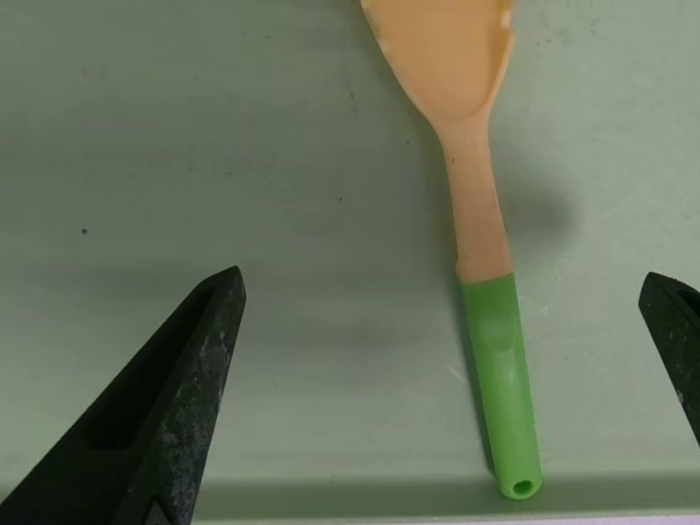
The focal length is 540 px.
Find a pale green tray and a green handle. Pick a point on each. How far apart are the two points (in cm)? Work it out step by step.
Pale green tray: pixel (118, 166), depth: about 13.5 cm
Green handle: pixel (504, 388), depth: about 15.1 cm
Offset across the image: about 11.7 cm
Depth offset = 15.1 - 13.5 = 1.6 cm
Distance = sqrt(offset across the image^2 + depth offset^2) = sqrt(11.7^2 + 1.6^2) = 11.8 cm
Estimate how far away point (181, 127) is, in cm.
13.3
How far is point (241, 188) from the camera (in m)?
0.139
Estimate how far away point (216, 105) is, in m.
0.133
